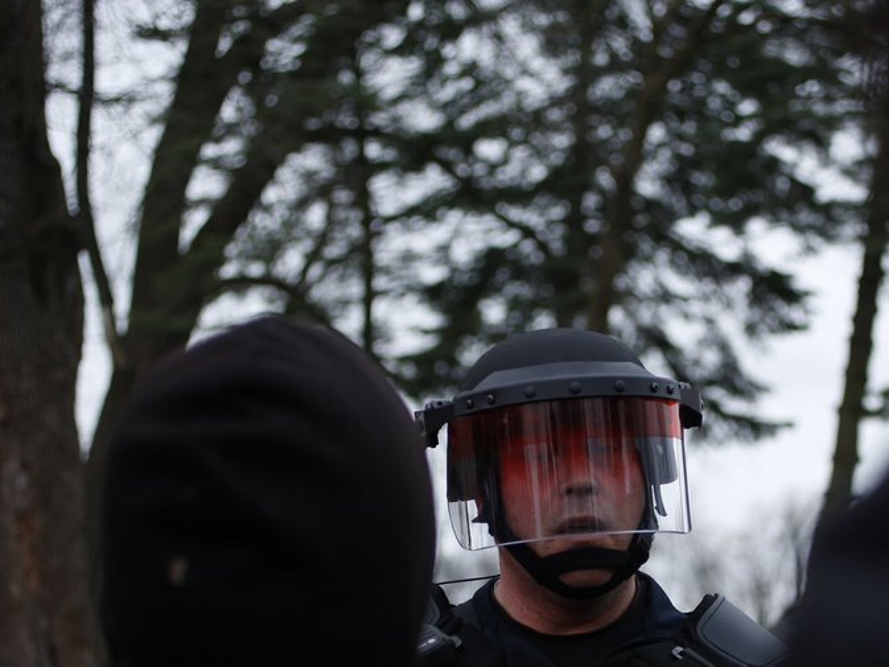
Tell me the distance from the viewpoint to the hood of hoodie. roughly 1.85 meters
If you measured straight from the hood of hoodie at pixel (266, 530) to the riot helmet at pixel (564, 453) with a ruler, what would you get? roughly 1.35 meters
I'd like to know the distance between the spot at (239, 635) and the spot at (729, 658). roughly 1.32 meters
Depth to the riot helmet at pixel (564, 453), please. roughly 3.18 meters
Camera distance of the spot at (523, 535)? roughly 3.17 meters
